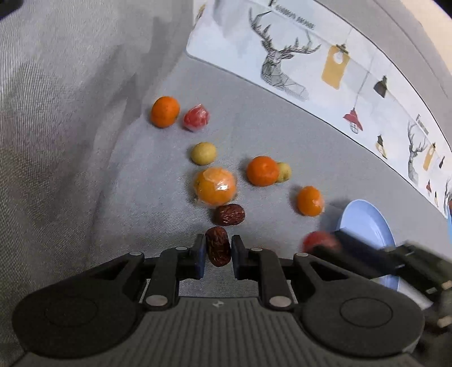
From what you can see on screen, is the red fruit located at (197, 117) up or down from the wrinkled dark red date located at (219, 247)?
up
Is the width of the red fruit located at (197, 117) over 70 mm? Reply YES or NO.
NO.
Which is it for the wrinkled dark red date located at (219, 247) to reach the blue plate located at (361, 219): farther from the camera, or closer to it?
farther
